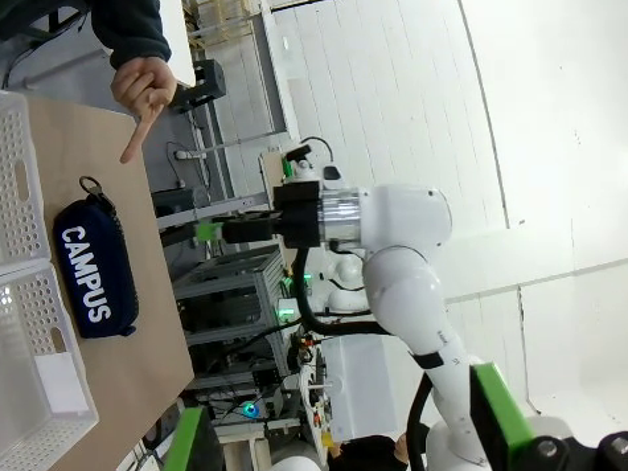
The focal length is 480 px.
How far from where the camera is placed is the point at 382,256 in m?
0.629

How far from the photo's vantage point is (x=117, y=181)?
87.0cm

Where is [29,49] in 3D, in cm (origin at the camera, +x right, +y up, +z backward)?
(-122.2, 81.0, -170.6)

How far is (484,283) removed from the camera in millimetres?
3732

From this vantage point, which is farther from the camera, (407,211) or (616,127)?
(616,127)

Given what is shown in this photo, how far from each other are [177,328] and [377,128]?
9.952 feet

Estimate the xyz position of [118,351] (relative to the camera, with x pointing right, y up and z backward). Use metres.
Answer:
(-0.335, -0.194, -0.757)

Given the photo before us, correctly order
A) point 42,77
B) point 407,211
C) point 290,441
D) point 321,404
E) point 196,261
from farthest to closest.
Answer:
1. point 196,261
2. point 290,441
3. point 321,404
4. point 42,77
5. point 407,211

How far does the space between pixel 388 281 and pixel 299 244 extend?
5.10 inches

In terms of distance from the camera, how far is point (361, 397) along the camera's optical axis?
242.1 centimetres

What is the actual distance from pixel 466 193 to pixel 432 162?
36.5cm

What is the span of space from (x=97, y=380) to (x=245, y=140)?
339.9 centimetres

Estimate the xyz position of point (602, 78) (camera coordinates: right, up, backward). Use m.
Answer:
(2.359, 1.323, -3.318)

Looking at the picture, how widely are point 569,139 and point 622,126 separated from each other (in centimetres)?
51.7

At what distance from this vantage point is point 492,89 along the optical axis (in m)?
3.525

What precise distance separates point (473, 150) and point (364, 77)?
104.8 cm

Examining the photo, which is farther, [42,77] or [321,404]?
[321,404]

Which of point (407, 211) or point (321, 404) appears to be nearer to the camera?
point (407, 211)

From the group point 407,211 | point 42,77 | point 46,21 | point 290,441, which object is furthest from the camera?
point 290,441

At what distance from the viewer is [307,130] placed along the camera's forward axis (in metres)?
3.843

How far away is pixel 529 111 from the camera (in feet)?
11.451

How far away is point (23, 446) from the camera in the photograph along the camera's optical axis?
1.512ft

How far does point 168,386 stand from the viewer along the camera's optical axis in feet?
2.964
